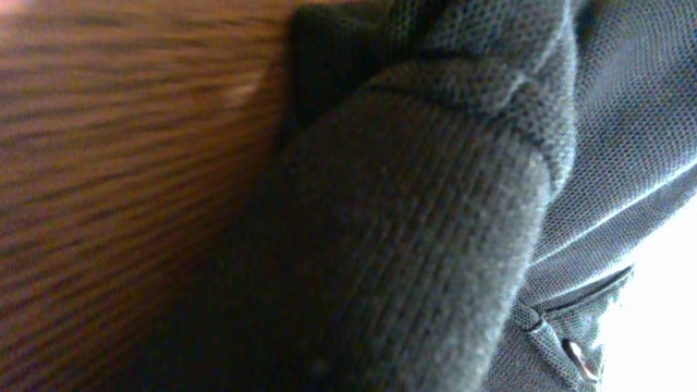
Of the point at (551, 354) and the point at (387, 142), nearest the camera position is the point at (387, 142).
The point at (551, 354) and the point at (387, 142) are 13 cm apart.
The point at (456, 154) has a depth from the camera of 6 cm.
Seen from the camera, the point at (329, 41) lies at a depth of 7 cm.
